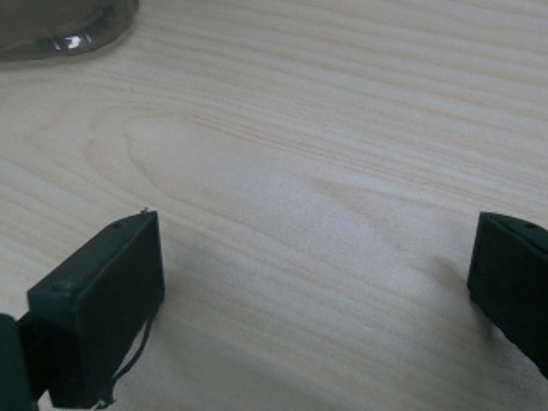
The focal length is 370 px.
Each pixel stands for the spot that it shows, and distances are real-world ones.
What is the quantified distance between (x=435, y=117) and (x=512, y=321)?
3.14 inches

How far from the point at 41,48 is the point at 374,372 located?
16.7cm

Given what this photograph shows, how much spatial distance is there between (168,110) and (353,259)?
8.5cm

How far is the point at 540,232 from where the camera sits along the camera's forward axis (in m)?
0.08

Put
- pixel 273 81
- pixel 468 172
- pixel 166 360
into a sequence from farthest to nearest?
pixel 273 81 > pixel 468 172 > pixel 166 360

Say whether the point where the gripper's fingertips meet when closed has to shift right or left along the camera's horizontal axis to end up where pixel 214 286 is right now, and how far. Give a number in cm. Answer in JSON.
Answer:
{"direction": "left", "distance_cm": 2.8}

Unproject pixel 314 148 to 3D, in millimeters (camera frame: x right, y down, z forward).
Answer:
(14, -20, 128)

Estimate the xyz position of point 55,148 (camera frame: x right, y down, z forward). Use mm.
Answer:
(-76, -20, 131)

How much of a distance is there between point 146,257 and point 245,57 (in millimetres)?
100

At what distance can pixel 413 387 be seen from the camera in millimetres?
93

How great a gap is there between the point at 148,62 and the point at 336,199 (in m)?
0.09

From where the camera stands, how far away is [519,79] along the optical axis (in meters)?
0.14

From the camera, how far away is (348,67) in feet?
0.48

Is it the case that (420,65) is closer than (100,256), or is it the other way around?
(100,256)

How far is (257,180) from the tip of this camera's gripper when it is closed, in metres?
0.02

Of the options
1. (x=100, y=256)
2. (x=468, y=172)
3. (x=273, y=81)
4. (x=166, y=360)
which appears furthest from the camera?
(x=273, y=81)

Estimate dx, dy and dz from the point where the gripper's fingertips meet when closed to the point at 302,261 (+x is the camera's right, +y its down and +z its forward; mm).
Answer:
(-3, 10, -3)

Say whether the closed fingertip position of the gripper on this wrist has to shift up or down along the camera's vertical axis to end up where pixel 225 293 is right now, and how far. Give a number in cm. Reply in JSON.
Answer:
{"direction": "down", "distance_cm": 1.8}

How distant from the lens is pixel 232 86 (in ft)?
0.47

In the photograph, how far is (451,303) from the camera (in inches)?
4.01

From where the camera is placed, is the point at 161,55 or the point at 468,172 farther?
the point at 161,55

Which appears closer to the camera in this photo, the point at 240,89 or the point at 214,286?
the point at 214,286

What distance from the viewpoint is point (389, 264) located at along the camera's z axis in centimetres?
10.8

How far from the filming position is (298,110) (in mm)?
136

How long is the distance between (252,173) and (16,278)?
0.250 ft

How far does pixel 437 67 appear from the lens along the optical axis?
0.14 meters

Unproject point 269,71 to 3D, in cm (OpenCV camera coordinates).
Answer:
(-0.2, -5.3, 14.6)
